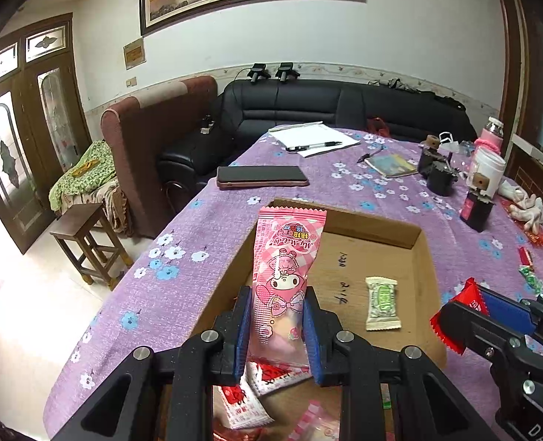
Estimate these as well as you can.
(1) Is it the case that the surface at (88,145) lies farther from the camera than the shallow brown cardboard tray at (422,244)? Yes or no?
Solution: Yes.
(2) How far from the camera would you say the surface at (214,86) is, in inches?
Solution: About 60.7 in.
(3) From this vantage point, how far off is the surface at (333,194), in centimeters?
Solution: I'd say 37.2 cm.
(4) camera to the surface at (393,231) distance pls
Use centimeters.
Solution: Close to 25.7 cm.
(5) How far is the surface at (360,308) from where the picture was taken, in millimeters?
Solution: It's about 204 mm away.
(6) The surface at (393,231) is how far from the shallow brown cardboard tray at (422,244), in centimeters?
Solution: Roughly 4.2 cm in a straight line.
